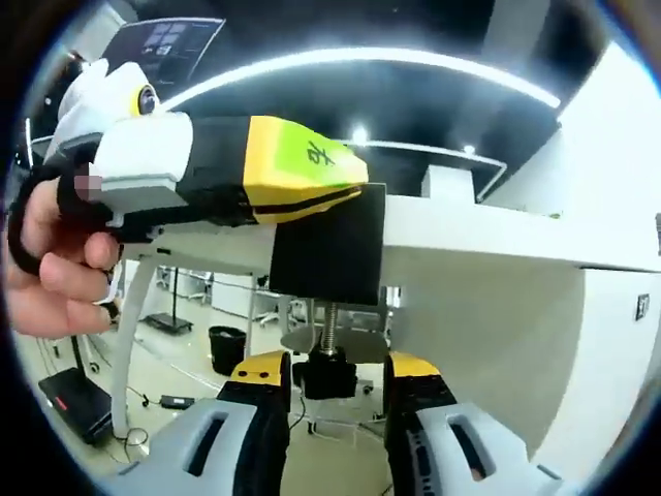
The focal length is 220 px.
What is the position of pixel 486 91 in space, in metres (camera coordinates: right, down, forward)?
(1.642, -1.768, 1.540)

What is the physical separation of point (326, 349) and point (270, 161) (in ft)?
0.295

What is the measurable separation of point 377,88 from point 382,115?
1.503ft

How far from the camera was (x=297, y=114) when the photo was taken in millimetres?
2573

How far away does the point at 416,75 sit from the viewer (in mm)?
1697

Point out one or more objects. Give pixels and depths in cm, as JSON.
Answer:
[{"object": "black fixture", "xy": [328, 253], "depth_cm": 9.2}]

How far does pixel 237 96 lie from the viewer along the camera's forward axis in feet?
7.143

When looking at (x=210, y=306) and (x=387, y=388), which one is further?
(x=210, y=306)

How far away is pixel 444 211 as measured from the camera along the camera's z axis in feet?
0.300

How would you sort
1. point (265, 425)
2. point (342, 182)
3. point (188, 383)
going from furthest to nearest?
point (188, 383)
point (342, 182)
point (265, 425)

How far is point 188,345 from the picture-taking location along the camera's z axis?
4.151ft

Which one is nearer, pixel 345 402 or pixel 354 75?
pixel 345 402

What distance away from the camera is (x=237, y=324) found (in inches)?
85.03

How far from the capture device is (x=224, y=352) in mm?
1077

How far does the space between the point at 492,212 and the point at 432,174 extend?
131.35 inches

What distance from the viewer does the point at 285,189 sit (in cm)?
6.3

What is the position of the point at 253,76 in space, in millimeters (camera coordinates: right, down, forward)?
(-1058, -2088, 1877)

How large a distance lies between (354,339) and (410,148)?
2.773 m
